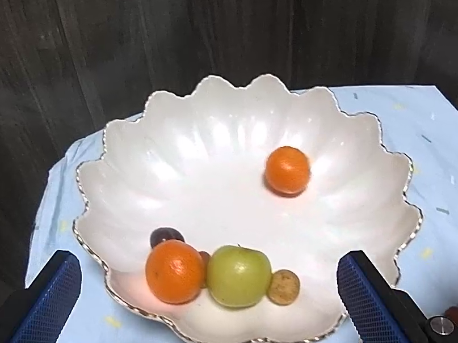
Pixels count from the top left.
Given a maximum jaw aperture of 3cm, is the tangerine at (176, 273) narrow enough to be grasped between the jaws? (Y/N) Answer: N.
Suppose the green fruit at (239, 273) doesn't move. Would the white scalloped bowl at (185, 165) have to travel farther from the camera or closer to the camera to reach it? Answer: Closer.
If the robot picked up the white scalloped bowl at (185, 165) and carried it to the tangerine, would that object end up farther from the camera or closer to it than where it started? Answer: Closer.
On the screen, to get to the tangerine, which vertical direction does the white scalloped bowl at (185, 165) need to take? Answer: Down.
